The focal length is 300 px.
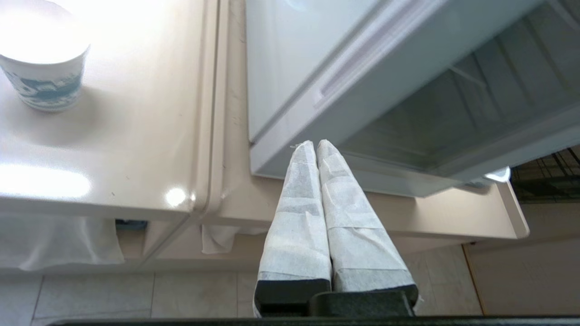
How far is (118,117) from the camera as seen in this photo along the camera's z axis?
0.36 m

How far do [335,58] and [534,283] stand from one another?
6.962 feet

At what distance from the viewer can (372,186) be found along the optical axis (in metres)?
0.51

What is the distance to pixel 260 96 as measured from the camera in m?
0.42

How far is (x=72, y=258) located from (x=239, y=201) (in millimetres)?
531

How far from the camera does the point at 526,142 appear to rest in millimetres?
396

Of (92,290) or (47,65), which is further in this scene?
(92,290)

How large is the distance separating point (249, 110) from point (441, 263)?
1972 mm

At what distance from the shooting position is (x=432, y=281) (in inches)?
72.65

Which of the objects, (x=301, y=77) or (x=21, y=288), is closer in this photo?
(x=301, y=77)

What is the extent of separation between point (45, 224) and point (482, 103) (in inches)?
33.29

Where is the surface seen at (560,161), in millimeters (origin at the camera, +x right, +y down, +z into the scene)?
(1289, -23, 1400)

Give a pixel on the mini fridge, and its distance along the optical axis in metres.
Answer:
(290, 55), 0.355 metres

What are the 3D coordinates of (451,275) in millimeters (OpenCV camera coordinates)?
(1071, 733, 1954)

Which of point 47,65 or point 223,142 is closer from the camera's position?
point 47,65

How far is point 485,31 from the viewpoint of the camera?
0.688ft

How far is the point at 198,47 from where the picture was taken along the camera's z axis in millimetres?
473

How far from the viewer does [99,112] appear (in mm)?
355
